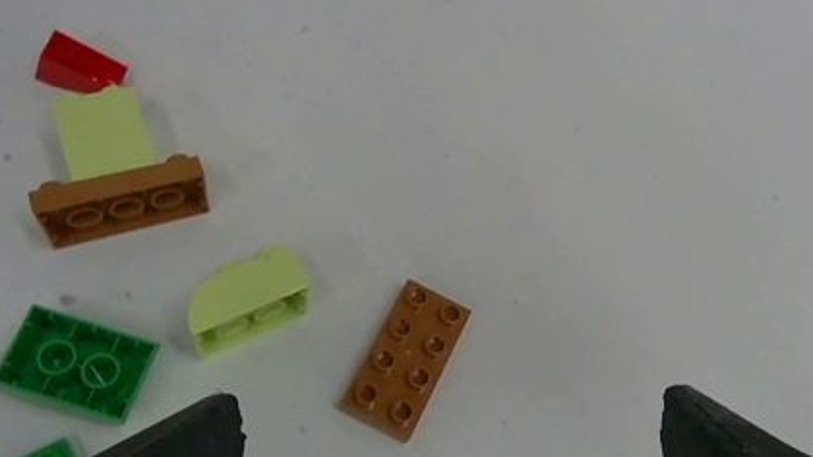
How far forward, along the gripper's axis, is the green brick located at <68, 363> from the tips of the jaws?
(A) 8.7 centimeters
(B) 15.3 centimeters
(A)
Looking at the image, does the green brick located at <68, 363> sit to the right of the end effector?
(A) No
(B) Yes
(A)
